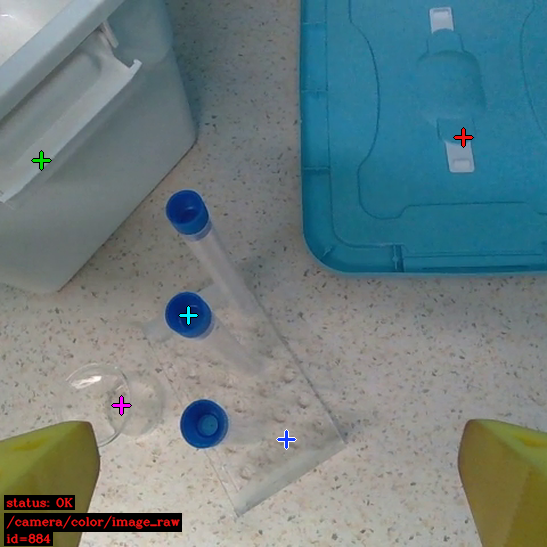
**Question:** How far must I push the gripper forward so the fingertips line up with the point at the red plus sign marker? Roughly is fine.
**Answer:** about 12 inches

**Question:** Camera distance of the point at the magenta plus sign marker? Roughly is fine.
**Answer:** about 12 inches

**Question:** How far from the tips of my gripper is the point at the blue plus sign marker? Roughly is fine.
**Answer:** about 9 inches

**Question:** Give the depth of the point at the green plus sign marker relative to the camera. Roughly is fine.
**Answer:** about 9 inches

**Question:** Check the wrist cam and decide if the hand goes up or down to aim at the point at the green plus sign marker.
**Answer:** up

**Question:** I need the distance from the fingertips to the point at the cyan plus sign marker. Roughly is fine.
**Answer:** about 3 inches

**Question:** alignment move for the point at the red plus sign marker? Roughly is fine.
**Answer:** 6 inches right, 1 inch up

